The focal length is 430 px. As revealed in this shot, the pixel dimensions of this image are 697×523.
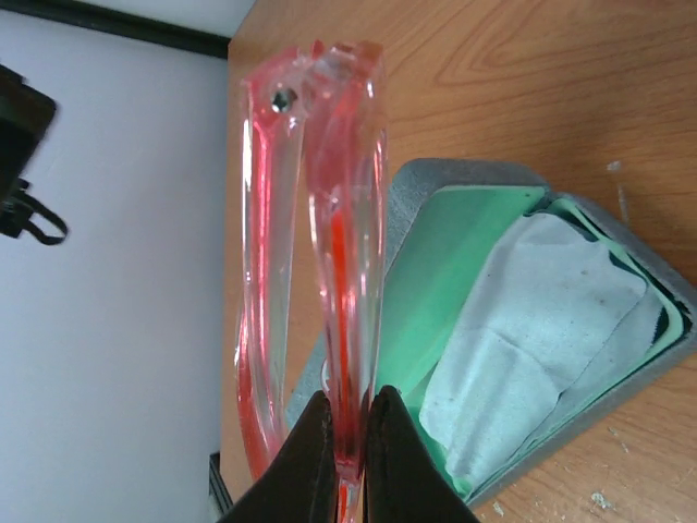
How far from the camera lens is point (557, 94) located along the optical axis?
174mm

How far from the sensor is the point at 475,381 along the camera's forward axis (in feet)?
0.661

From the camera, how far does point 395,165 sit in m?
0.274

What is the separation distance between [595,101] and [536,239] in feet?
0.183

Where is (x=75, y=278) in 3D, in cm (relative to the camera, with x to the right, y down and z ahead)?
(-42.7, 3.0, 66.1)

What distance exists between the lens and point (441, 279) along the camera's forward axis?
17.6cm

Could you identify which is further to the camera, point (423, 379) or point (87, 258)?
point (87, 258)

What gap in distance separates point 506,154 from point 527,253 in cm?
5.3

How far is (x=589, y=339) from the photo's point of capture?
0.155 metres

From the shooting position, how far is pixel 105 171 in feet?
2.191

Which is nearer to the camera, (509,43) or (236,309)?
(509,43)

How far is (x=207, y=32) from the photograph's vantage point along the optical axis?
2.273ft

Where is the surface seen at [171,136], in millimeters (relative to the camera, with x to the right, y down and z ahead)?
(-295, -205, 707)

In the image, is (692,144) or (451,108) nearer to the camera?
(692,144)

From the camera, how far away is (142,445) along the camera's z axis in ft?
2.383

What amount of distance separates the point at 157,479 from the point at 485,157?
31.56 inches

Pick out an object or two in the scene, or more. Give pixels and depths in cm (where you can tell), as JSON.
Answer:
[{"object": "sunglasses", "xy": [327, 207]}, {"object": "pale cloth", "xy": [523, 338], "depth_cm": 18.1}, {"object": "open grey-blue case", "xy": [643, 272], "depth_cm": 13.1}]

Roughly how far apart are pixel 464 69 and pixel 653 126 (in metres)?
0.104
